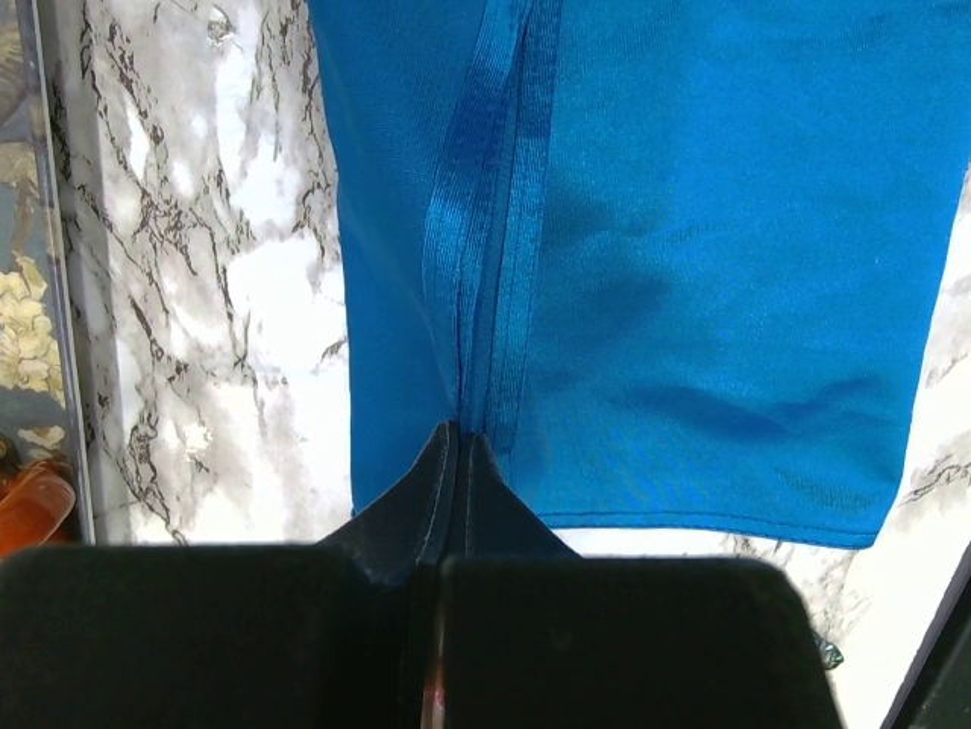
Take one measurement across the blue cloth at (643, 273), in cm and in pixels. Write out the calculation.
Actual span ≈ 18.1 cm
Edge pixels: (345, 273), (939, 273)
Span in pixels = 939 - 345 = 594 px
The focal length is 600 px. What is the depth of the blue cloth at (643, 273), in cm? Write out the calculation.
Depth = focal length × actual span / span in pixels = 600 × 18.1 / 594 = 18.3 cm
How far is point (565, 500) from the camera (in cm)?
20.2
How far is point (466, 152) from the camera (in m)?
0.142
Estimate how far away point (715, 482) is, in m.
0.201
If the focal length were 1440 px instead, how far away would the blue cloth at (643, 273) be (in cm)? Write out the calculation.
Depth = focal length × actual span / span in pixels = 1440 × 18.1 / 594 = 43.9 cm
